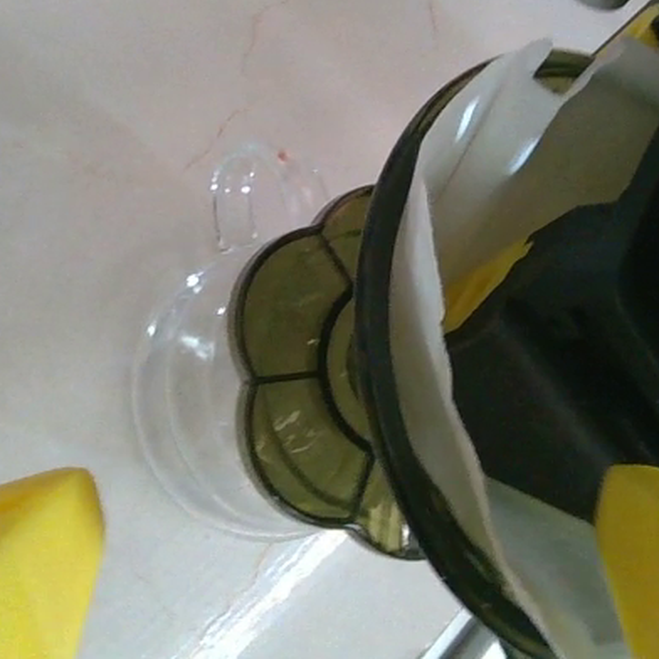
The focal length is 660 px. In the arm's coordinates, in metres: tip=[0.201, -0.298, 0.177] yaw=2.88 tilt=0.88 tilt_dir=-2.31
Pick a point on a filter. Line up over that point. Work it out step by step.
Filter: at (426, 340)
Spot straight below the gripper: (349, 500)
Error right in the image ~ 0.005 m
Error up in the image ~ 0.021 m
Image right, in the arm's axes = (cos(yaw), sin(yaw)) = (cos(2.88), sin(2.88)) = (-0.966, 0.259)
Image up, in the arm's axes = (-sin(yaw), cos(yaw)) = (-0.259, -0.966)
Move = error right * image right + error up * image up = 0.005 * (-0.966, 0.259) + 0.021 * (-0.259, -0.966) = (-0.010, -0.019) m
New position = tip + move = (0.201, -0.298) + (-0.010, -0.019) = (0.191, -0.317) m
Distance to move = sqrt((-0.010)**2 + (-0.019)**2) = 0.021 m
Lined up already (within 0.02 m)? 0.021 >= 0.02, so no
